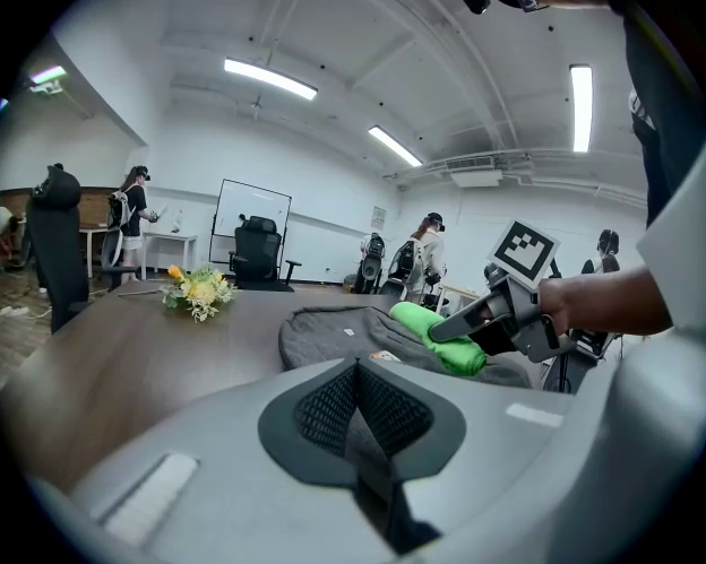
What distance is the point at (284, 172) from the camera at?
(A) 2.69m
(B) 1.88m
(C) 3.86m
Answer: (A) 2.69m
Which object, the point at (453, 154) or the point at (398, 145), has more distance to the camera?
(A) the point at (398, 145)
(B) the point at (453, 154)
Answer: (B) the point at (453, 154)
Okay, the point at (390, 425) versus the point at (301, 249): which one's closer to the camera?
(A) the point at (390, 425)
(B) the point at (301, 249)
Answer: (A) the point at (390, 425)
